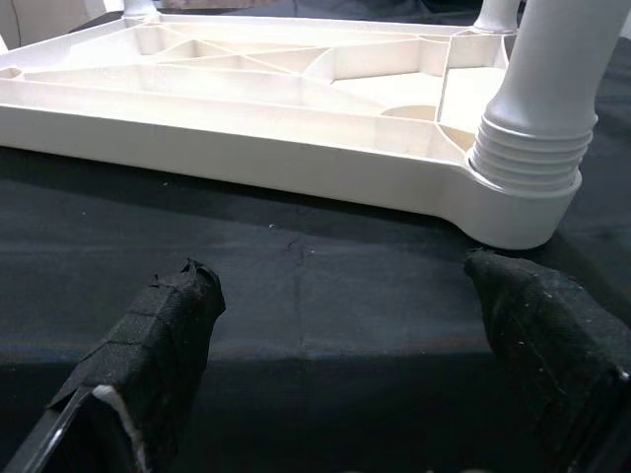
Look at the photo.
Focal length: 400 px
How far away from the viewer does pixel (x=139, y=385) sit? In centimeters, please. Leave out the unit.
6.2
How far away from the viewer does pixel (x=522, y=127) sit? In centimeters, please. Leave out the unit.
16.7
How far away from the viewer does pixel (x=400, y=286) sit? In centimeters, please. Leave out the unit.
17.9
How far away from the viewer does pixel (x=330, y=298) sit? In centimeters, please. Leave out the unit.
17.4
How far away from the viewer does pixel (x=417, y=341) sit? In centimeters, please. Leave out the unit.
15.5
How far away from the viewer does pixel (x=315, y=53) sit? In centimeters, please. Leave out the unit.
35.6
